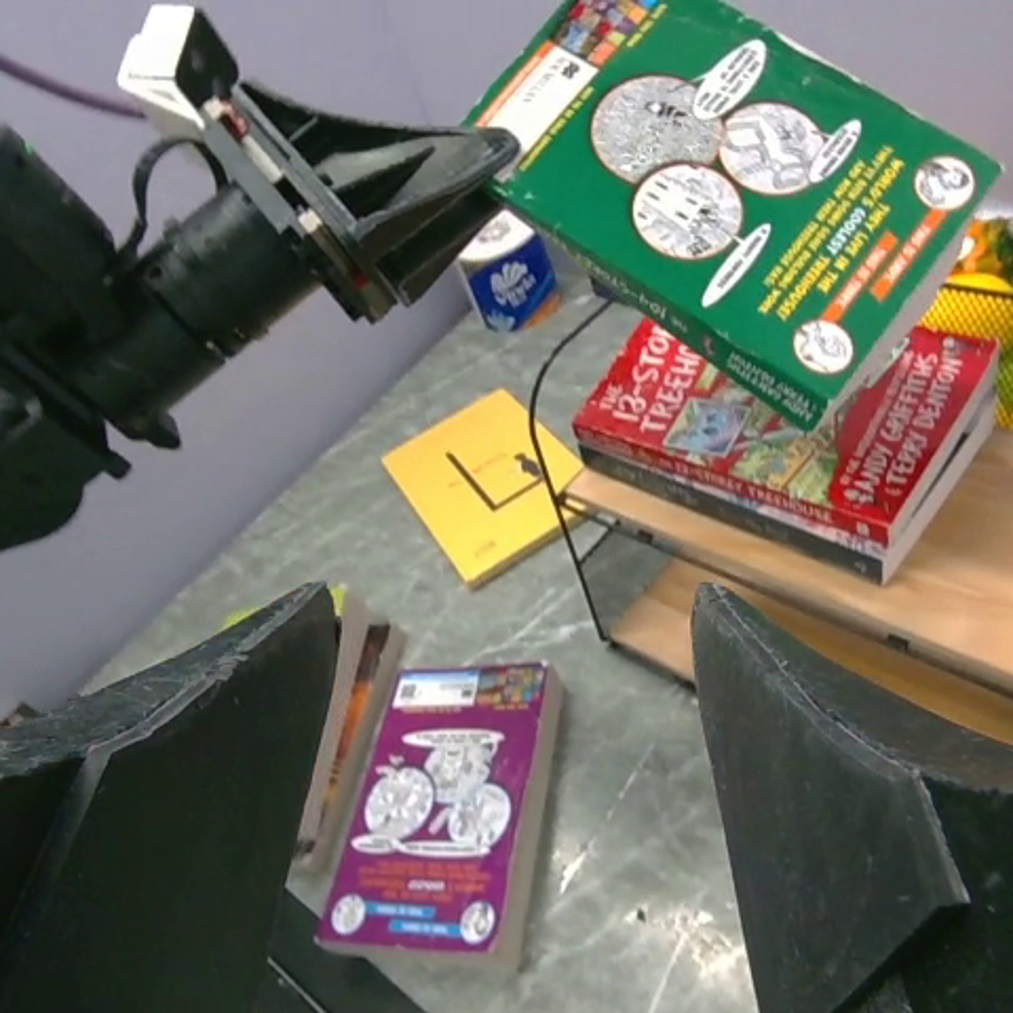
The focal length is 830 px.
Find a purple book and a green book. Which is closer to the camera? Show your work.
Purple book: pixel (446, 828), depth ≈ 53.9 cm
Green book: pixel (779, 212), depth ≈ 32.7 cm
Compare the depths: 32.7 < 53.9
Answer: green book
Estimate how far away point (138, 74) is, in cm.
35.5
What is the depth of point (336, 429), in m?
0.96
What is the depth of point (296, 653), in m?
0.12
